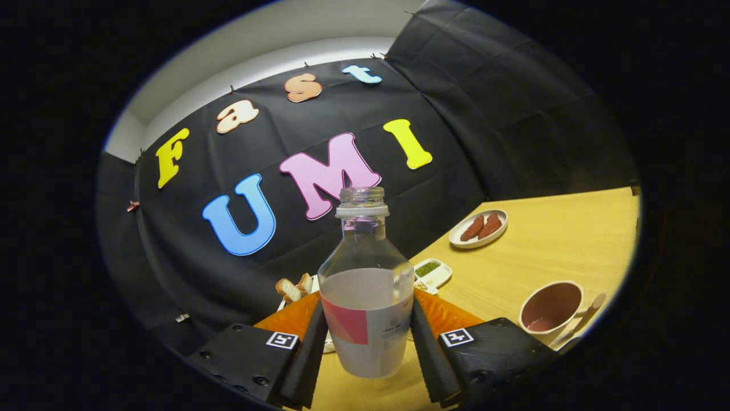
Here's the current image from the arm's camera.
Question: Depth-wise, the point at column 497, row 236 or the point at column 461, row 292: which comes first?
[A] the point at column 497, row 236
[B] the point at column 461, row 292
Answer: B

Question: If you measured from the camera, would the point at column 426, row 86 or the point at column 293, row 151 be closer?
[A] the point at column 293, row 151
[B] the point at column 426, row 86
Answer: A

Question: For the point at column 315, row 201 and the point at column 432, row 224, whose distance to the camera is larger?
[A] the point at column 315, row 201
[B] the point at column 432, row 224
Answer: B

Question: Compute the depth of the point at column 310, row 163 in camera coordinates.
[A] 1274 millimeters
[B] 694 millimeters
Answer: B

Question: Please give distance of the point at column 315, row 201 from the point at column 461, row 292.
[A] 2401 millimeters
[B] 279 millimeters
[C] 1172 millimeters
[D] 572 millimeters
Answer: D

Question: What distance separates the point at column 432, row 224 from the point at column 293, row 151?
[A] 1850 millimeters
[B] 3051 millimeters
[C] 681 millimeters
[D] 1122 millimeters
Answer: C

